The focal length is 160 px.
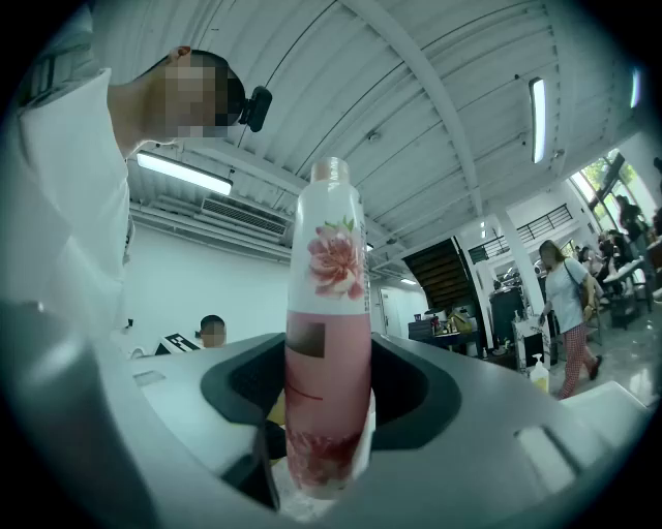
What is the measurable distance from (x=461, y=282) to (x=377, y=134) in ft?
13.842

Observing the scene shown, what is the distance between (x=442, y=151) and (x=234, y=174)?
2547mm

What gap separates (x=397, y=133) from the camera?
4.239 ft

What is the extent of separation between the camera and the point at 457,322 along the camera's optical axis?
2.193 m

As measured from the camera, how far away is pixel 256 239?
7.808ft

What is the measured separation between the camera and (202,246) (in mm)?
2161

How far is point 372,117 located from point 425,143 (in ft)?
2.290

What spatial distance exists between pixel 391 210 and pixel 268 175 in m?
1.916

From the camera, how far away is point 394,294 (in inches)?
213.25

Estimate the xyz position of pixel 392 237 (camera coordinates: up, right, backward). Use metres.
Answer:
(0.426, 1.107, -2.742)

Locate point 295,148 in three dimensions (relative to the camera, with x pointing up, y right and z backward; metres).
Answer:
(1.190, -0.392, -1.423)

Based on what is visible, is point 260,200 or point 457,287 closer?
point 260,200

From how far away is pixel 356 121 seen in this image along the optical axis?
119.1 cm

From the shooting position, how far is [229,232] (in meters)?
2.103

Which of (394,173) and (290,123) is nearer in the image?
(290,123)

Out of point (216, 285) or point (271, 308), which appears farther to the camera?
point (271, 308)

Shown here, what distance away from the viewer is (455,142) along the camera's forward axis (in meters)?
1.211

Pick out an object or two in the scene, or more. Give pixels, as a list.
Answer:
- bottle [329,342]
